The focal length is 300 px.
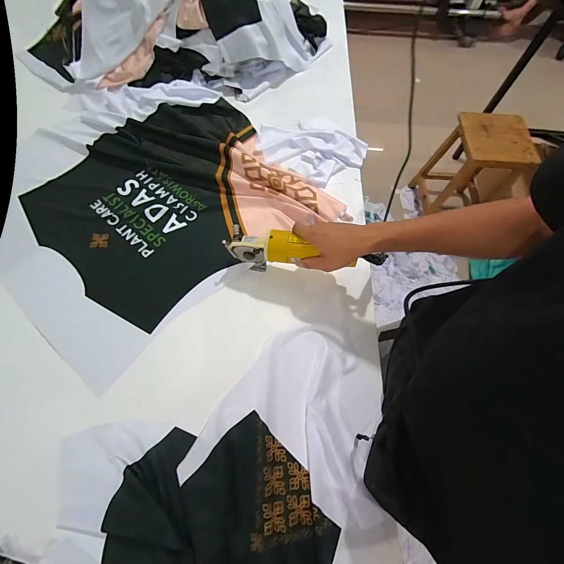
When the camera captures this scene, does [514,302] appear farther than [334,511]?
No

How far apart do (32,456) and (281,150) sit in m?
0.782

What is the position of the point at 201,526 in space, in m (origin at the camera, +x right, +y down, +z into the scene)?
(-0.117, 0.354, 0.433)

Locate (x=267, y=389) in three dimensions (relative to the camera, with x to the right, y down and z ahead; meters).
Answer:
(-0.025, 0.191, 0.528)

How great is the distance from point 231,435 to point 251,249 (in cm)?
32.5

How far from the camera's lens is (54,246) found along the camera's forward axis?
63.1 centimetres

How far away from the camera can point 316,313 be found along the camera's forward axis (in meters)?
0.587

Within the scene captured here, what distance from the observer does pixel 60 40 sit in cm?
91.8

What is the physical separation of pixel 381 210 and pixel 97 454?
5.544 ft

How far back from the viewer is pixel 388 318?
1.325 metres

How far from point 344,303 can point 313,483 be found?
309 mm

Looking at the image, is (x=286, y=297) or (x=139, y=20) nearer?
(x=286, y=297)

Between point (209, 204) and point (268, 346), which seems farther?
point (209, 204)

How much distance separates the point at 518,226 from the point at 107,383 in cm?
67.4

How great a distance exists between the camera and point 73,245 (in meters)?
0.633

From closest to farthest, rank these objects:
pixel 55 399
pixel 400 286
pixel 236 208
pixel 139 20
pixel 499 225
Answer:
pixel 499 225
pixel 55 399
pixel 236 208
pixel 139 20
pixel 400 286

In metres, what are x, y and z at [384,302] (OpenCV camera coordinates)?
(0.482, 0.095, 1.409)

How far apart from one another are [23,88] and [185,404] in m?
1.019

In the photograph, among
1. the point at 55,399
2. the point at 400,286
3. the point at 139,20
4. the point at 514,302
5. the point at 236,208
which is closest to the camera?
the point at 514,302

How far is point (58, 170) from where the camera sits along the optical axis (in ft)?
2.386

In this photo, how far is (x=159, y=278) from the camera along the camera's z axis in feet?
2.014

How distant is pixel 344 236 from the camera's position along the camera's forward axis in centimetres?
49.1

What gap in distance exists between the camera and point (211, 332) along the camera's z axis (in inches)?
22.51
